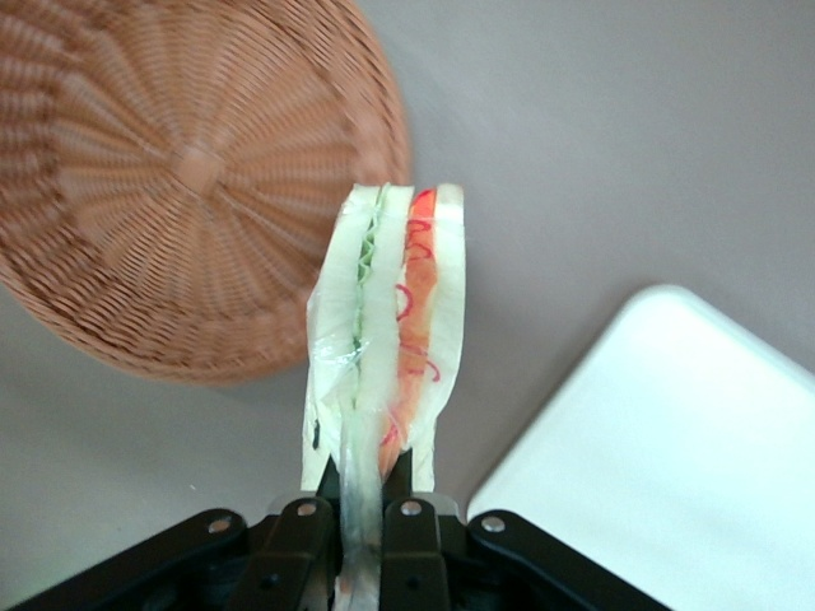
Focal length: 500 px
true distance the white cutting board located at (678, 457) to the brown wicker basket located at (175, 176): 45.0 cm
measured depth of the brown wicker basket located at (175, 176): 35.2 cm
